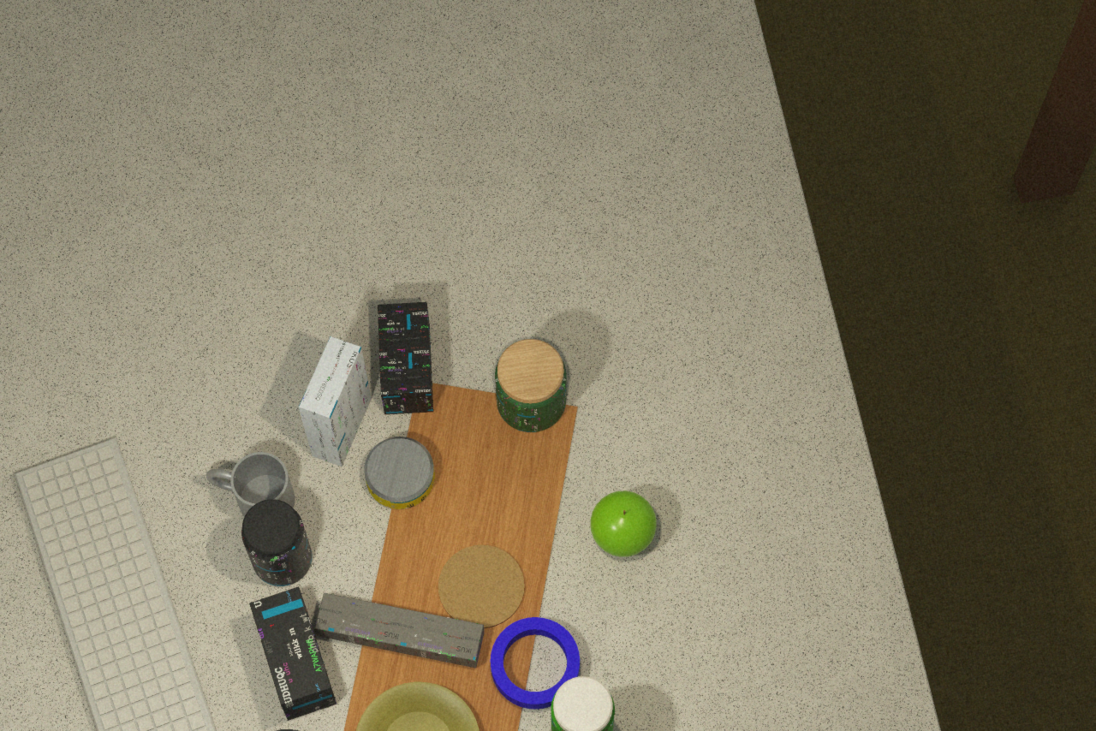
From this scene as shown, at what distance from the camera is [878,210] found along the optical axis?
3836 millimetres

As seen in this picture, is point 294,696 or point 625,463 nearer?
point 294,696

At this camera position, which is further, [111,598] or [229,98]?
[229,98]

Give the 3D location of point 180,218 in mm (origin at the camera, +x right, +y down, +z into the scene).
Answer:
(-475, -190, 2964)

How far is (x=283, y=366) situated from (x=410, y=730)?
0.496m

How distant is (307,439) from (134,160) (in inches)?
19.12

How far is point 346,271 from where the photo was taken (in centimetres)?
293.4

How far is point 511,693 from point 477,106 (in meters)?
0.801

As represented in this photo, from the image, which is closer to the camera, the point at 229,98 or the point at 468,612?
the point at 468,612

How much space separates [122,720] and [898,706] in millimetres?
915

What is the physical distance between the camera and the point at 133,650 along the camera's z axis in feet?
8.940

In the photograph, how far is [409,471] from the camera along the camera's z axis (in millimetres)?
2789

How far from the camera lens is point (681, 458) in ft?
9.301

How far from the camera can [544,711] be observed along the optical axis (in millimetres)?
2713

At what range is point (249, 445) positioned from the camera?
9.327 feet

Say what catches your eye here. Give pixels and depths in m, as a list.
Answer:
- mug (255, 480): 2.821 m
- box (336, 401): 2.685 m

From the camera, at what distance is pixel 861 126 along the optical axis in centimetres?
389.7

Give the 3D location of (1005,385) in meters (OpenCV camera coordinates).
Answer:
(0.740, 0.033, 3.714)
